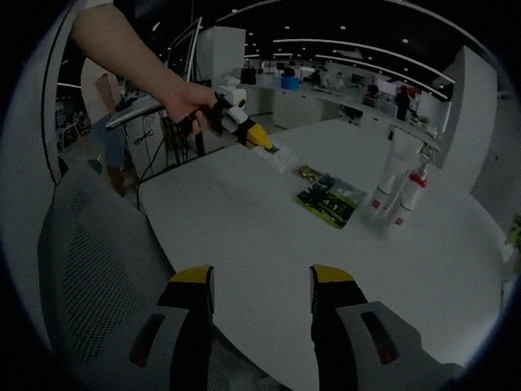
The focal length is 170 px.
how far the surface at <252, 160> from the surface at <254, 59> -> 5765 mm
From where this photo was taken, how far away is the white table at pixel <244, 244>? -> 258 mm
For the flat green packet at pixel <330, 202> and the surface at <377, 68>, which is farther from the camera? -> The surface at <377, 68>
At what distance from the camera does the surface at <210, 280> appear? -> 87 mm
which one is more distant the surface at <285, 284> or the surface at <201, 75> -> The surface at <201, 75>
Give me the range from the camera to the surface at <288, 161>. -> 289 mm
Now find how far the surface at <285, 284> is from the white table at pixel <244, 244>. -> 89 mm
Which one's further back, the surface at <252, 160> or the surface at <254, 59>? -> The surface at <254, 59>
